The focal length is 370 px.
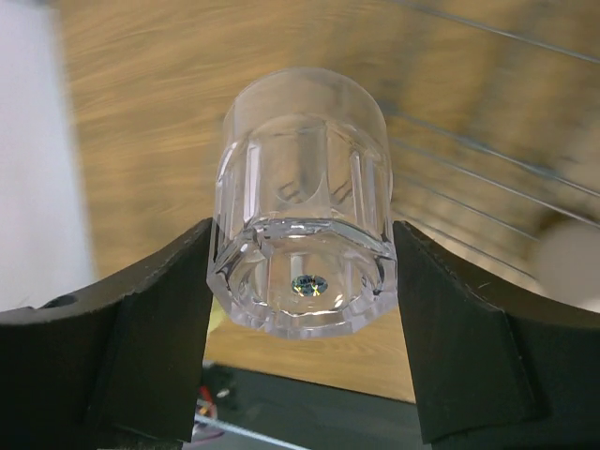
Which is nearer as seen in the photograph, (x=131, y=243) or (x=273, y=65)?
(x=273, y=65)

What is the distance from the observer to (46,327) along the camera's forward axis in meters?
0.06

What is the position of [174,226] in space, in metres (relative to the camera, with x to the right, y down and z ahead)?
(-0.222, -0.001, 0.628)

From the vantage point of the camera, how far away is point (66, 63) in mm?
708

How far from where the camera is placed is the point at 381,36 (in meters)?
0.48

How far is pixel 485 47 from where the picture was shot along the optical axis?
1.391 feet

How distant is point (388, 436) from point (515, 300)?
1.603 ft

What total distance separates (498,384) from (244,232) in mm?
83

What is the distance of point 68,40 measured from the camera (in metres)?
0.68

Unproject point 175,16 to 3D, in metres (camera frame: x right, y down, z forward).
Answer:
(-0.218, -0.358, 0.616)

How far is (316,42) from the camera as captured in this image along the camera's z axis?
517mm

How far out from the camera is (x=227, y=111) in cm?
58.2

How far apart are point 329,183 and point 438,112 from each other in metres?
0.38

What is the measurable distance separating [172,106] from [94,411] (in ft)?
2.10

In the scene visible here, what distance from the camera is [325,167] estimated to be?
132 mm

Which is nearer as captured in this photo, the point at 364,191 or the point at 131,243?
the point at 364,191

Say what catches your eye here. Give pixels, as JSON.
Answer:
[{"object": "small clear glass", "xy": [300, 140]}]

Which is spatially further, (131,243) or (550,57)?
(131,243)
